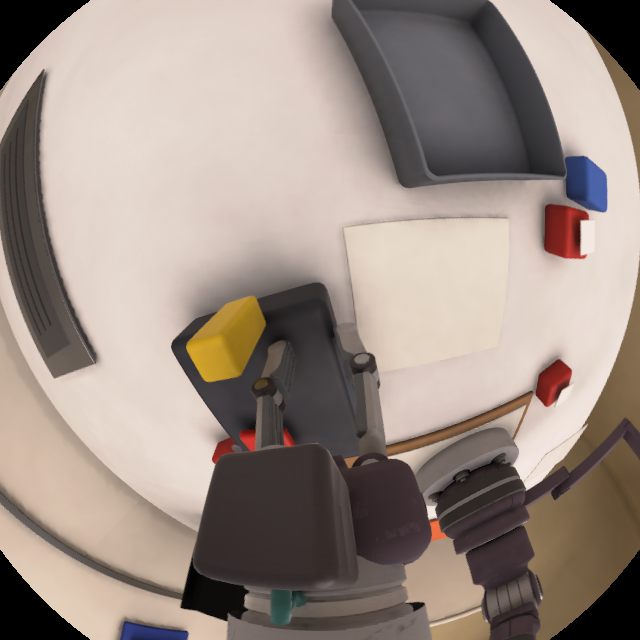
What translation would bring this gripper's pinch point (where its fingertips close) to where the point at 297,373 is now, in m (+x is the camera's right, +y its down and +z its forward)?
(-0.012, 0.014, 0.024)

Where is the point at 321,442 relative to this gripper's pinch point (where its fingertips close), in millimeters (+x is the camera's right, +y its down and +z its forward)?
(4, 83, 55)

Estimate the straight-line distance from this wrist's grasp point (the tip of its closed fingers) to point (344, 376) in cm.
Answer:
3.7

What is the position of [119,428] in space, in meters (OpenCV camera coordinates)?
(-0.353, 0.191, 0.281)

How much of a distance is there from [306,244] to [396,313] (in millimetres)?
89

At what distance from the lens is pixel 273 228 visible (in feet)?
0.525

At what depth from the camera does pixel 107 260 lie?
0.539ft

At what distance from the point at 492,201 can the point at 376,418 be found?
195 mm

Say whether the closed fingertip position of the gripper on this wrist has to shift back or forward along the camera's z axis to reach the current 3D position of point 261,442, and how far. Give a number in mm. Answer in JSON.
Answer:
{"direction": "back", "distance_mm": 53}

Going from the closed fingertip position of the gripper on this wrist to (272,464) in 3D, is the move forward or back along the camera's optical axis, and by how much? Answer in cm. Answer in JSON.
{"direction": "back", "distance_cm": 9.4}

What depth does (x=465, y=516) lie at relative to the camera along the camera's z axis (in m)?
0.175

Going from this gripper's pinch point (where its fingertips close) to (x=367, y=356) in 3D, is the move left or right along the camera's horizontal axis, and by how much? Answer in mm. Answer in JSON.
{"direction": "right", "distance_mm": 24}

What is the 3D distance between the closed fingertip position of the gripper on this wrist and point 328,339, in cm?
1.8

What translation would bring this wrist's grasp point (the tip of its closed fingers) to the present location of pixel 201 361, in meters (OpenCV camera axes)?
(-0.044, -0.004, -0.043)

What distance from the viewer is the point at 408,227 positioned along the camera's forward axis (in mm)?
156

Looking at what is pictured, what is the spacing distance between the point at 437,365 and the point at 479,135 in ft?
0.698

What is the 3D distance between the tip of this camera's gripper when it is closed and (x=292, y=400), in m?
0.053

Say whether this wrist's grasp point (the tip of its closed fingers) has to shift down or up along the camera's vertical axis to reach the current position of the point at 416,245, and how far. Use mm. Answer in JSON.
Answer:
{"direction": "up", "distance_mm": 76}

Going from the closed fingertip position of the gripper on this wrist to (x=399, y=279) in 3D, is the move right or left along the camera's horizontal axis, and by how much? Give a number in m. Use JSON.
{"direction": "right", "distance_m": 0.064}

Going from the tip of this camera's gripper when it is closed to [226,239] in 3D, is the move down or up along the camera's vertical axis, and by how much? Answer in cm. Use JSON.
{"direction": "up", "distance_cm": 8.2}
